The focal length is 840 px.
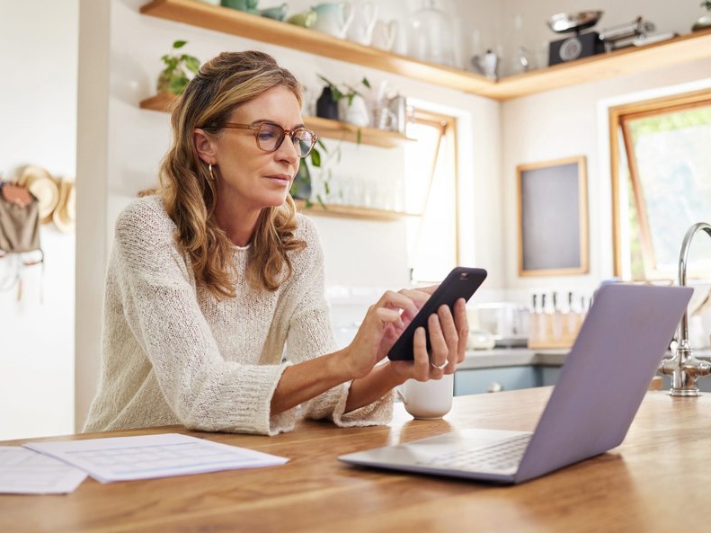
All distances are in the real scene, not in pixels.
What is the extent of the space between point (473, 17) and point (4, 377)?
3434 millimetres

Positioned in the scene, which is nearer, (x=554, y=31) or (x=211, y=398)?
(x=211, y=398)

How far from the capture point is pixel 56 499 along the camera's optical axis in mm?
805

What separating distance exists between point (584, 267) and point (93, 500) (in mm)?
4259

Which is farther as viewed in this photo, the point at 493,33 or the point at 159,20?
the point at 493,33

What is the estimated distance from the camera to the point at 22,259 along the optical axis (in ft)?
15.5

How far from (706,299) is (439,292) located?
3.12 metres

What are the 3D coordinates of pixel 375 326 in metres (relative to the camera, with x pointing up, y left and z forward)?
(-0.09, -0.03, 1.31)

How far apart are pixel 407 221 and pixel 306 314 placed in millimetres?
3044

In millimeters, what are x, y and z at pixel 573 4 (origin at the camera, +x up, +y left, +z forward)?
(1514, -1258, 4885)

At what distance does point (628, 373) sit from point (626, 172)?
3.96m

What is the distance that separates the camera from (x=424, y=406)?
1511mm

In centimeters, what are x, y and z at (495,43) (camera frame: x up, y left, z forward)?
(139, -88, 526)

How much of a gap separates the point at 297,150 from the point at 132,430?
69 centimetres

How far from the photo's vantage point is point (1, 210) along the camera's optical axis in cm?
442

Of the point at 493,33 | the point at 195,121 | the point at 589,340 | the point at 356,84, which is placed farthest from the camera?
the point at 493,33

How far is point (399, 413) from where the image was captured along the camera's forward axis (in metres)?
1.68

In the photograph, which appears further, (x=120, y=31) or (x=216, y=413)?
(x=120, y=31)

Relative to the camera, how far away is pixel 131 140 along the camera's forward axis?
11.1ft

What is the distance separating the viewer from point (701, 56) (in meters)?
4.29

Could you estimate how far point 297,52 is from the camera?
158 inches

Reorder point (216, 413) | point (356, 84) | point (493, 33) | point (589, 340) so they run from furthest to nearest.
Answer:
point (493, 33), point (356, 84), point (216, 413), point (589, 340)

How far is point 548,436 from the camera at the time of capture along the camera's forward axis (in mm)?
905
